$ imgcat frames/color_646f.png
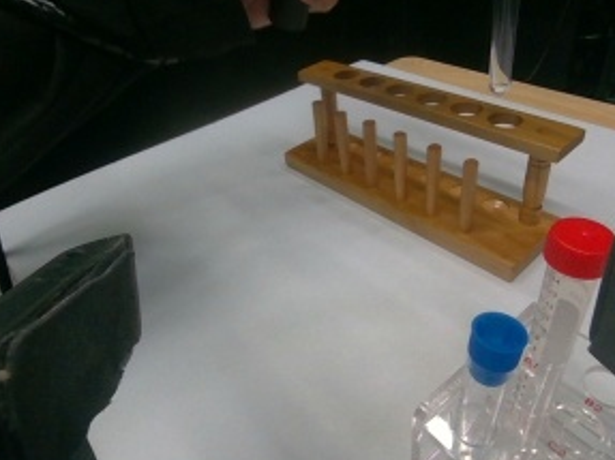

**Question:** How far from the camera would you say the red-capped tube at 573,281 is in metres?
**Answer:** The red-capped tube at 573,281 appears at a camera distance of 0.15 m.

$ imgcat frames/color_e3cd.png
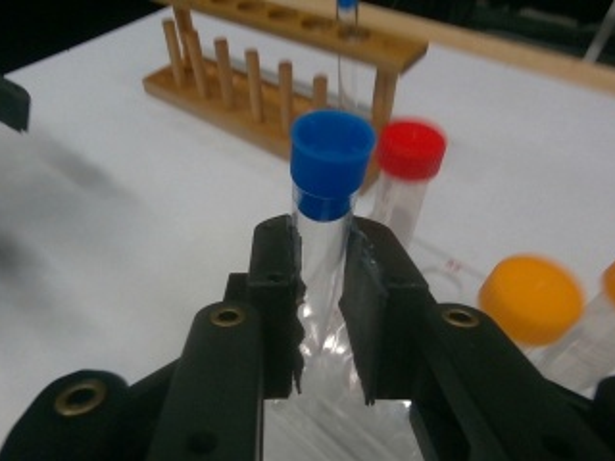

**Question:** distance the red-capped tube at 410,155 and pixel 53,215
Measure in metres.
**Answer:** A string stretched from the red-capped tube at 410,155 to pixel 53,215 would measure 0.26 m.

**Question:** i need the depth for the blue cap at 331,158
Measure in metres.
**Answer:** The z-distance from the camera to the blue cap at 331,158 is 0.07 m.

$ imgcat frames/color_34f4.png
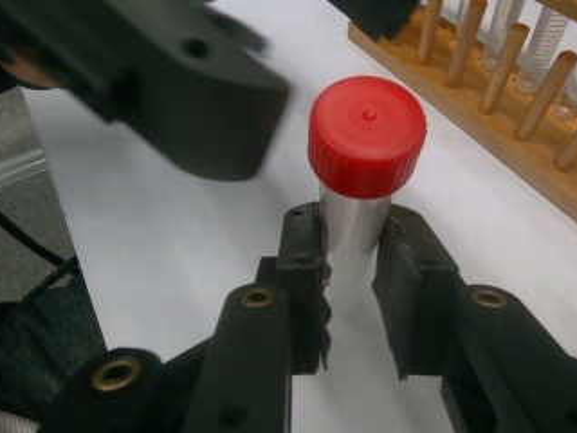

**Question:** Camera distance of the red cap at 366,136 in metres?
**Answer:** The red cap at 366,136 has a depth from the camera of 0.06 m.

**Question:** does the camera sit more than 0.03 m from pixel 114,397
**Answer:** Yes

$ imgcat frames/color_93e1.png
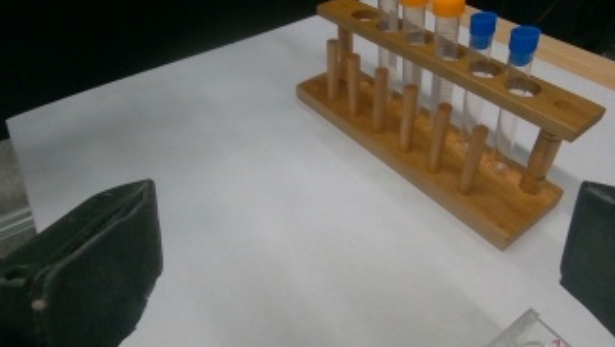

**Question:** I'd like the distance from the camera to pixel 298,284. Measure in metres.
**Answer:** Measured from the camera, pixel 298,284 is 0.26 m away.

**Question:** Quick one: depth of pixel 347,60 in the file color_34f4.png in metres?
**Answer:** From the lens, pixel 347,60 in the file color_34f4.png is about 0.31 m away.

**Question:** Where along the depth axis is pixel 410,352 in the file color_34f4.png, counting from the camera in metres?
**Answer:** The distance between the lens and pixel 410,352 in the file color_34f4.png is 0.08 m.

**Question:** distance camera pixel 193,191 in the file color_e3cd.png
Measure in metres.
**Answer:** In camera coordinates, pixel 193,191 in the file color_e3cd.png has a depth of 0.30 m.

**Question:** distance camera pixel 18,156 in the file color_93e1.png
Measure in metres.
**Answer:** The range from the camera to pixel 18,156 in the file color_93e1.png is 0.38 m.

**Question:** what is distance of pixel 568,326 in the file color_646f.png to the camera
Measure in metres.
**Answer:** The camera sees pixel 568,326 in the file color_646f.png at a depth of 0.17 m.

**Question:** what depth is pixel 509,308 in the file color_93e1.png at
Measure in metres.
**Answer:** Pixel 509,308 in the file color_93e1.png lies at roughly 0.24 m from the camera.

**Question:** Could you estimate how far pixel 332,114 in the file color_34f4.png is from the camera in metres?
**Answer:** Relative to the camera, pixel 332,114 in the file color_34f4.png sits at a depth of 0.07 m.

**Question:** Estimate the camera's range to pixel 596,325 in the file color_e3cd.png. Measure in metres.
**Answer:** The distance from the camera to pixel 596,325 in the file color_e3cd.png is 0.12 m.

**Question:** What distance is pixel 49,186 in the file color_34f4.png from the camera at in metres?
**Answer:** From where the picture was taken, pixel 49,186 in the file color_34f4.png is about 1.13 m away.

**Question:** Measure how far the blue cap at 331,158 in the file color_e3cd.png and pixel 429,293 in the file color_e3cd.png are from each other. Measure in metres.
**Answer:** From the blue cap at 331,158 in the file color_e3cd.png to pixel 429,293 in the file color_e3cd.png it is 0.03 m.

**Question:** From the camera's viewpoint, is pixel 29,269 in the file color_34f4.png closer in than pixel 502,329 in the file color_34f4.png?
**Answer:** No

